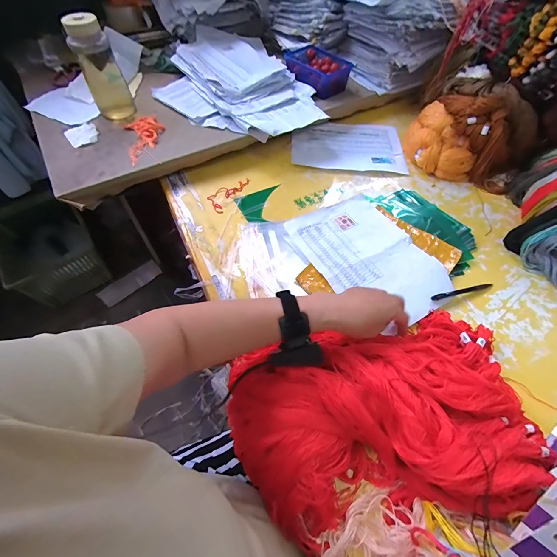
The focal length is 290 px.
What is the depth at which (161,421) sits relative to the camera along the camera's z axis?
0.996m

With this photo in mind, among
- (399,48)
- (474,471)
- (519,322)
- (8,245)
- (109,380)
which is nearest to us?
(109,380)

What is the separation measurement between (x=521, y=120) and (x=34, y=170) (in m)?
1.431

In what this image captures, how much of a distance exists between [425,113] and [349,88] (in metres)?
0.231

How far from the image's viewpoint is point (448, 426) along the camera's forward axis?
0.334 m

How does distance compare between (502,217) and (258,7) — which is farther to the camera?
(258,7)

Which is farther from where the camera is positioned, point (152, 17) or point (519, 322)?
point (152, 17)

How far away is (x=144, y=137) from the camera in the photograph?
0.652 m

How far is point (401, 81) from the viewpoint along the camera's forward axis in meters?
0.817

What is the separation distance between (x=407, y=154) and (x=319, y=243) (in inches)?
15.56

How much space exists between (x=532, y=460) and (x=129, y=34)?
4.465ft

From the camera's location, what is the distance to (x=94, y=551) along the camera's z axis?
145 millimetres

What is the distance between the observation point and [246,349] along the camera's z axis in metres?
0.361

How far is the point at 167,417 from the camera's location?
3.299 ft

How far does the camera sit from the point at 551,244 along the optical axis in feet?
1.730

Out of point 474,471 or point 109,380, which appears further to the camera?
point 474,471

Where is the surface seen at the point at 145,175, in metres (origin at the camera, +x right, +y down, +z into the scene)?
(-0.281, -0.217, 0.616)

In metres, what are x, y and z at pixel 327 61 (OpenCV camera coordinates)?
(0.133, -0.588, 0.791)

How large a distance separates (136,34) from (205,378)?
3.768ft

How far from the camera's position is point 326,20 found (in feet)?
2.716

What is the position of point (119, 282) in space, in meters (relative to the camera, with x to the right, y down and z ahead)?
(-0.681, 0.017, 1.245)

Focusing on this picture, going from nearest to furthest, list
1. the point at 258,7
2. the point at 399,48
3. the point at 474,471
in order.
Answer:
the point at 474,471 → the point at 399,48 → the point at 258,7

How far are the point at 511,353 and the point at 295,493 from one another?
402mm
